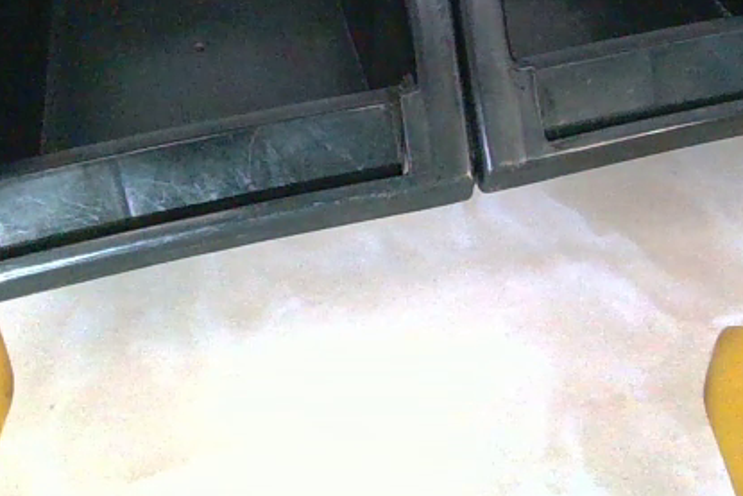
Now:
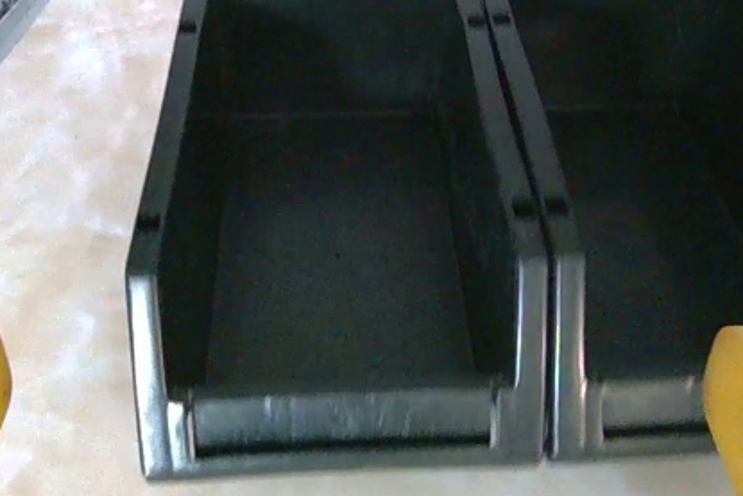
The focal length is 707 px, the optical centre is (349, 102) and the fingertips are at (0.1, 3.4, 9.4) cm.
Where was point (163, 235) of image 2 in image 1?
out of view
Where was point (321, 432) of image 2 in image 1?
[170, 204]
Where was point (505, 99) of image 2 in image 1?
out of view
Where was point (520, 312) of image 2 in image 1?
out of view
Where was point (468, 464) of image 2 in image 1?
[377, 210]
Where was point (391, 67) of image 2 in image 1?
out of view
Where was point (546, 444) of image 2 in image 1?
[476, 164]
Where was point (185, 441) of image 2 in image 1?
out of view
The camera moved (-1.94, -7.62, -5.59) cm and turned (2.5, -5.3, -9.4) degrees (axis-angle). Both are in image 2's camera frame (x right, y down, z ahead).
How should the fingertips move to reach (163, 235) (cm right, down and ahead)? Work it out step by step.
In image 1: out of view, so can't triangulate
Estimated depth ≈ 20.7 cm
Right of the camera = (x − centre x) × depth / focal length = (163 − 349) × 20.7 / 707 = -5.4 cm
Down from the camera = (y − centre y) × depth / focal length = (235 − 102) × 20.7 / 707 = 3.9 cm
Offset = (right, down, depth) − fingertips = (-5.4, 3.9, 20.7) − (0.1, 3.4, 9.4) = (-5.5, 0.5, 11.3) cm
Would closing now pinch that exact spot? no
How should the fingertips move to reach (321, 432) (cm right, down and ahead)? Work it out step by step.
In image 1: (170, 204)
Lens distortion: small
Corrected for the turn = (170, 204) rotated by (-2.5, 5.3, 9.4) degrees = (221, 208)
Parallax in y = 208 − 432 = -224 px
Pixels from centre = 208 − 102 = 106 px
Depth = (focal length × move down − pixels from centre × move ahead) / parallax = (707 × (-7.62) − 106 × (-5.59)) / (-224) = (-5387.34 − (-592.54)) / (-224) = -4794.8 / (-224) = 21.4 cm
Right of the camera = (x − centre x) × depth / focal length = (321 − 349) × 21.4 / 707 = -0.8 cm
Down from the camera = (y − centre y) × depth / focal length = (432 − 102) × 21.4 / 707 = 10.0 cm
Offset = (right, down, depth) − fingertips = (-0.8, 10.0, 21.4) − (0.1, 3.4, 9.4) = (-0.9, 6.6, 12.0) cm
Would closing now pinch that exact spot? no
